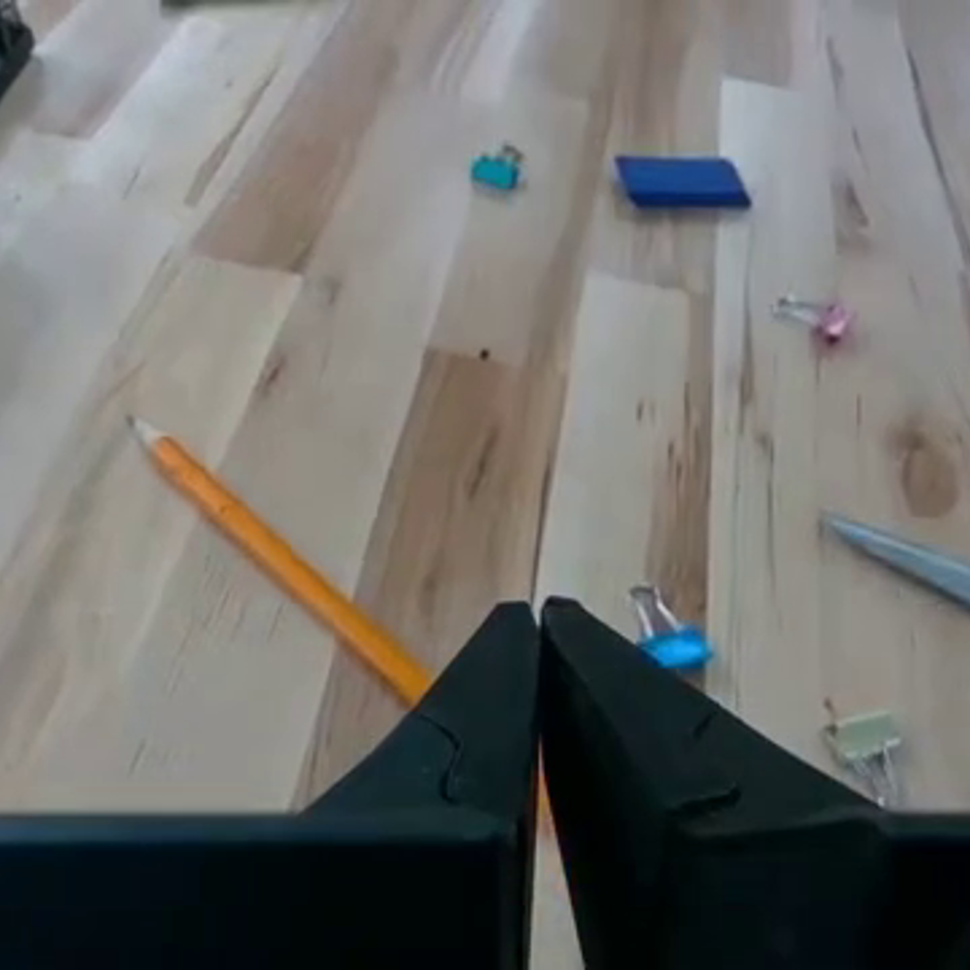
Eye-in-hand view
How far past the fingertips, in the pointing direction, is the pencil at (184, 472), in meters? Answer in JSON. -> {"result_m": 0.112}
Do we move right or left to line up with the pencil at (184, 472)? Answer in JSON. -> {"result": "left"}
